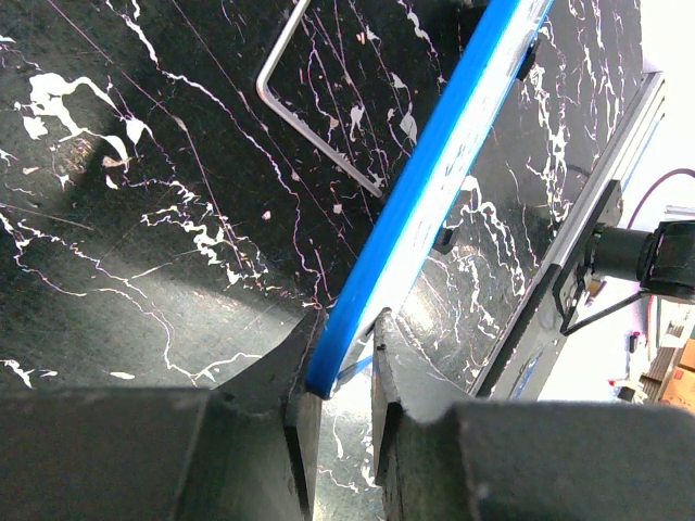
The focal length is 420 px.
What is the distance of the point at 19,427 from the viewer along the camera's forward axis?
32 mm

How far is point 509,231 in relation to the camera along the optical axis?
406mm

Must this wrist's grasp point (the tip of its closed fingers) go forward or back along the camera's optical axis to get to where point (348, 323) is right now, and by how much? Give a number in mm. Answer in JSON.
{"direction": "back", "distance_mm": 45}

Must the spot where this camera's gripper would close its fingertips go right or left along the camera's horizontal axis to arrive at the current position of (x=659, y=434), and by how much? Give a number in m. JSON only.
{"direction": "right", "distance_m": 0.026}

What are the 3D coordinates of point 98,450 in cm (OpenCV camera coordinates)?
(-1.8, 1.4, 3.1)

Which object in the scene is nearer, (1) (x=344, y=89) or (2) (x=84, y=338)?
(2) (x=84, y=338)

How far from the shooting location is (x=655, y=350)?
0.992 metres

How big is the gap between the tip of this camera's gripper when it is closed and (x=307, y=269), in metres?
0.104

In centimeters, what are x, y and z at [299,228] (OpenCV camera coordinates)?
(-2.8, -2.0, 23.9)

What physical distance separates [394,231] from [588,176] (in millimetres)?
505

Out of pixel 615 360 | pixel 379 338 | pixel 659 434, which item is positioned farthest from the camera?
pixel 615 360

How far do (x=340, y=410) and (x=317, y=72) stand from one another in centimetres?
21.7

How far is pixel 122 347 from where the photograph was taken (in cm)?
18.7

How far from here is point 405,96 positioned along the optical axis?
27.4 centimetres

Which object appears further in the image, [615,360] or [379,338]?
[615,360]

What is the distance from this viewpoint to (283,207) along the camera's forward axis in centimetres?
23.0

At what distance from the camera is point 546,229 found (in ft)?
1.519

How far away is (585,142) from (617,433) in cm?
54.4

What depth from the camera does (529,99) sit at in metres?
0.382

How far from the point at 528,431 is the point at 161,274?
0.189 metres

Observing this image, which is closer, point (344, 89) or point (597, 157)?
point (344, 89)

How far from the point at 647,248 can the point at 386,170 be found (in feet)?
1.272

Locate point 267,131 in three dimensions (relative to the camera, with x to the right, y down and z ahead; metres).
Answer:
(-0.041, -0.067, 0.214)

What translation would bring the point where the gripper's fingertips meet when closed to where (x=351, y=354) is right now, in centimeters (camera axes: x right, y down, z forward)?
(0.2, 0.5, -3.7)

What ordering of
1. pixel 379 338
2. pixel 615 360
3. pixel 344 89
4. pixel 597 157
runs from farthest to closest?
pixel 615 360
pixel 597 157
pixel 344 89
pixel 379 338

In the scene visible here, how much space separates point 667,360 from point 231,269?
14.339ft

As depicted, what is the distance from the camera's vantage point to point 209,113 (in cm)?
19.2
